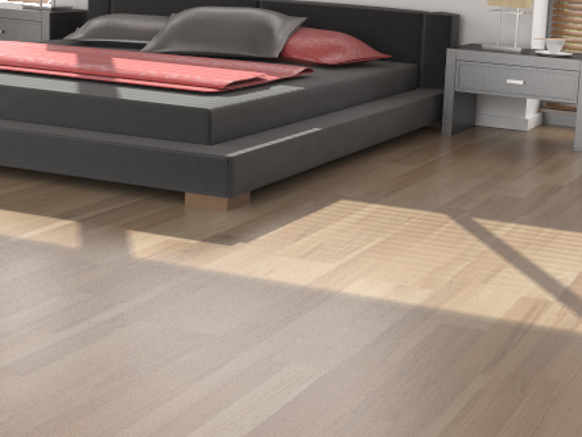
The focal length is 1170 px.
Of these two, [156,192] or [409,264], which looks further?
[156,192]

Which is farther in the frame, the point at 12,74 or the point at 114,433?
the point at 12,74

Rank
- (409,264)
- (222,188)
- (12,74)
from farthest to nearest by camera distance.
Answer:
1. (12,74)
2. (222,188)
3. (409,264)

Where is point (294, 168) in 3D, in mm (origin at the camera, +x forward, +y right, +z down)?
(4273, 15, -183)

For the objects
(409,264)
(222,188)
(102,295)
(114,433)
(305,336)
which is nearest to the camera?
(114,433)

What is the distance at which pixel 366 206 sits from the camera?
4.04 meters

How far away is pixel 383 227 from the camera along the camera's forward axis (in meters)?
3.76

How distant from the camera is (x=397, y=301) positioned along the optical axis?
9.83 feet

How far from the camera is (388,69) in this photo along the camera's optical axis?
553 centimetres

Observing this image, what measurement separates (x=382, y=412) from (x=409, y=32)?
3.80m

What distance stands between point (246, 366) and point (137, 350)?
249mm

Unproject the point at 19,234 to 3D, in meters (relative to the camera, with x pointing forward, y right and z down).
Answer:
(3.52, -0.79, 0.04)

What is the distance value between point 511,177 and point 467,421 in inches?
98.9

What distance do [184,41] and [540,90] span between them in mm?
1718

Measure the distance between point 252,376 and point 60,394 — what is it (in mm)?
385

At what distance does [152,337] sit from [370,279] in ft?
2.39

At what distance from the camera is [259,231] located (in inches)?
144

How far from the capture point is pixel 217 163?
12.6 feet

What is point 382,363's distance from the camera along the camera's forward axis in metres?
2.56

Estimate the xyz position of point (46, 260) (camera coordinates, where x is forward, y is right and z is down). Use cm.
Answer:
(326, -66, 11)

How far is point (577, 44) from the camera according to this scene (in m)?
6.00

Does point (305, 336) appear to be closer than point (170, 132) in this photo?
Yes

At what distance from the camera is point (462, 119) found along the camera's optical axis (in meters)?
5.72
